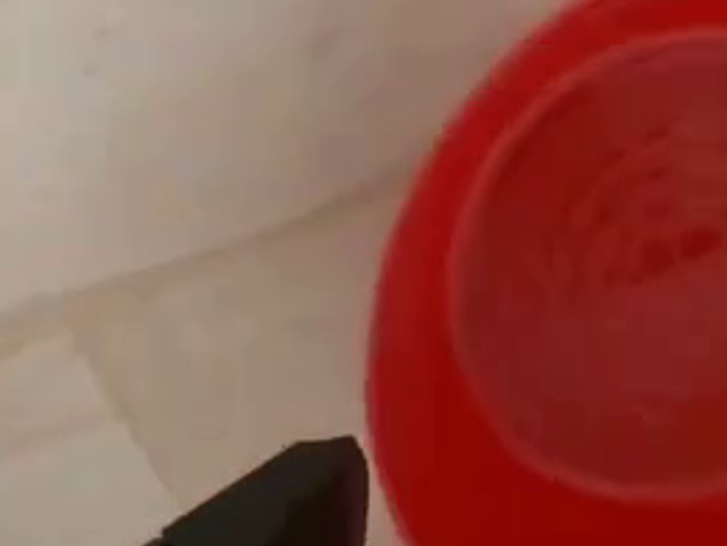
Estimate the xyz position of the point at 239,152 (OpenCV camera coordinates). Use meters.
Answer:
(-0.020, -0.019, 0.151)

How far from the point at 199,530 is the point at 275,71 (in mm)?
88

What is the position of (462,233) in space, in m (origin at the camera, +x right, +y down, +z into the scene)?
(0.016, -0.006, 0.146)

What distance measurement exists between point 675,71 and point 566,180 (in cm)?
2.4

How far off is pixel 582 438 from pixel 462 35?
2.79 inches

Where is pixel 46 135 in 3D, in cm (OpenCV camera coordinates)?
(-4.9, -2.2, 15.0)

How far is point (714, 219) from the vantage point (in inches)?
5.72

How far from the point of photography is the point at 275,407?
0.164 metres

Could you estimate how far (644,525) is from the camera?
151 millimetres

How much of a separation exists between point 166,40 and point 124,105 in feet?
0.040

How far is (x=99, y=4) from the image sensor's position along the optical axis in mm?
144

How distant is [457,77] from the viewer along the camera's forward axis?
14.7 cm

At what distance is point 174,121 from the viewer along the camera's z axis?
149 mm

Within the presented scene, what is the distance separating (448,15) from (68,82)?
0.198 feet

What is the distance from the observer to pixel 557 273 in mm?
148

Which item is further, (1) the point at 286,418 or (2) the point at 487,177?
(1) the point at 286,418

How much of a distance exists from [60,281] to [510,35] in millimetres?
85

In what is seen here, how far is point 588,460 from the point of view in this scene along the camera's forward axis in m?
0.154

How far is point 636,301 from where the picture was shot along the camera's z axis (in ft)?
0.489

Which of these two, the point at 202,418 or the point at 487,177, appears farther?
the point at 202,418
